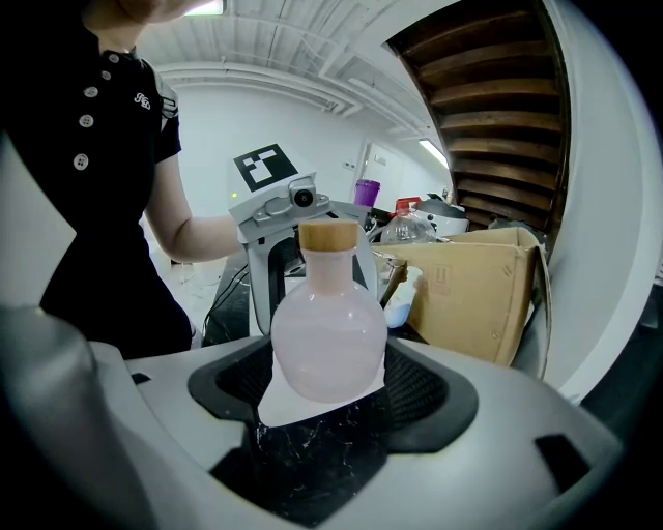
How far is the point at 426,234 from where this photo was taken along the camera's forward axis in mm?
574

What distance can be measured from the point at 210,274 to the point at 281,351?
6.584 ft

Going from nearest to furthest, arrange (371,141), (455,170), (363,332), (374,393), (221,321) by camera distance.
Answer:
(363,332)
(374,393)
(221,321)
(455,170)
(371,141)

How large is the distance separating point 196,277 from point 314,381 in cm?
228.7

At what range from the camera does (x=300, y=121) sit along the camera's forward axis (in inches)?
69.15

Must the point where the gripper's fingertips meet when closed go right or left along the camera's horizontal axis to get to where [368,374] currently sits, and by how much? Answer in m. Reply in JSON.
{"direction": "right", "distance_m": 0.027}

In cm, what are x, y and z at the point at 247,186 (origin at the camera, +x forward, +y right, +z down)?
(12.9, -8.1, -7.2)

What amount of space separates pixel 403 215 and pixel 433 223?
743 millimetres

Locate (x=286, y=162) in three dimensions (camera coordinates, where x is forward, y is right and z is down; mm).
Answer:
(145, -48, -105)

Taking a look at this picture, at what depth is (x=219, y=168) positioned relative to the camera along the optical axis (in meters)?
1.612

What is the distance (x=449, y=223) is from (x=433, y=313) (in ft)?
3.692

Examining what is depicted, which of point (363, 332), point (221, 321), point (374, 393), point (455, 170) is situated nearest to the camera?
point (363, 332)

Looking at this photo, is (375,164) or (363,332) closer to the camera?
(363,332)

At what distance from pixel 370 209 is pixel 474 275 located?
59.6cm

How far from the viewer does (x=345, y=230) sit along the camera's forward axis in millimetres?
63

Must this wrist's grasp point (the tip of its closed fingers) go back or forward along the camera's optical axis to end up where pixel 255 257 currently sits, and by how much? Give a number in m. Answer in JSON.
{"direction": "forward", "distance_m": 0.032}

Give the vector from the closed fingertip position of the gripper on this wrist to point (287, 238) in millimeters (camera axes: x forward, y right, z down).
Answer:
(44, -37, -76)

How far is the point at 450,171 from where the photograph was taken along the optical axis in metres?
1.504

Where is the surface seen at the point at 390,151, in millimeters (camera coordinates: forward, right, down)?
(2378, 1034, -1990)

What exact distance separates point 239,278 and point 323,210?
1.365 feet

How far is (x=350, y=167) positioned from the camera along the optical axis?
2.313m

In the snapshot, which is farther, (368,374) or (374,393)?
(374,393)

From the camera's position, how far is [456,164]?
1.414m

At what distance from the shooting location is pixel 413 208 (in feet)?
2.023

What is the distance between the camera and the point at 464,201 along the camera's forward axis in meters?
1.707

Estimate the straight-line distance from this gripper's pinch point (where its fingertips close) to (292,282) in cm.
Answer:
43.7

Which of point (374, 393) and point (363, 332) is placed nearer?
point (363, 332)
